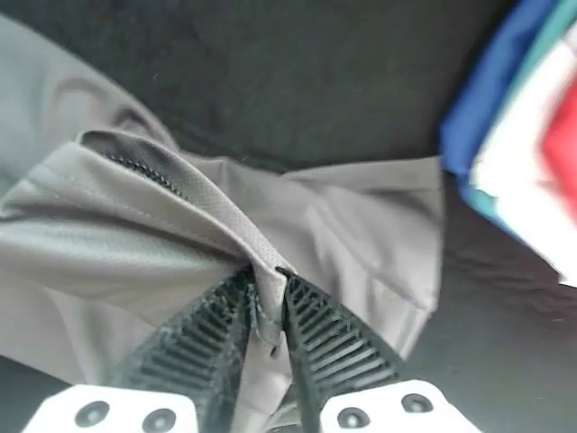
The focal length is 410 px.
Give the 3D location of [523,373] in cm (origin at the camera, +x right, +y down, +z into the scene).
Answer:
(13.8, 9.8, 25.3)

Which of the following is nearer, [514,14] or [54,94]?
[54,94]

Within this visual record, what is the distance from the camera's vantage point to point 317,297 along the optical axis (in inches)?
3.89

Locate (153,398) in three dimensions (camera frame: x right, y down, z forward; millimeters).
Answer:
(-23, 28, 64)

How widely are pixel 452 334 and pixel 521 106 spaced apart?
133 millimetres

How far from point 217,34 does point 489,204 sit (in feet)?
0.536

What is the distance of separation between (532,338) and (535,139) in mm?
135

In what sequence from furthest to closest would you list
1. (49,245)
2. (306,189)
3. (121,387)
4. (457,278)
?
(457,278) → (306,189) → (49,245) → (121,387)

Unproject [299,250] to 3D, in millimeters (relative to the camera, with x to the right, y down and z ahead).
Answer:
(-1, 14, 174)

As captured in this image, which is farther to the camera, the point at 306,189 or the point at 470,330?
the point at 470,330

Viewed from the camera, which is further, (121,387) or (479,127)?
(479,127)

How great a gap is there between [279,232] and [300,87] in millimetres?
88

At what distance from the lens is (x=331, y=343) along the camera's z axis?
0.084m

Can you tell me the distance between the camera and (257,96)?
0.216 m

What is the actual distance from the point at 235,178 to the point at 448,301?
0.145 m

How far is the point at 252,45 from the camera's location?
21.3cm

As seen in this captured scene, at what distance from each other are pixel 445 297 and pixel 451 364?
4.2cm

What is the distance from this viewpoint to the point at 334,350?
82mm

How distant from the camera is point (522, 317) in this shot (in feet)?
0.817

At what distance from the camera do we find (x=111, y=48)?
0.672ft

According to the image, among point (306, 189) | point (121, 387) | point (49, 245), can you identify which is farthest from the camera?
point (306, 189)

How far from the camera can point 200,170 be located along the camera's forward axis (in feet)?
0.686

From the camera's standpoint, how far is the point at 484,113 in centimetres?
21.5
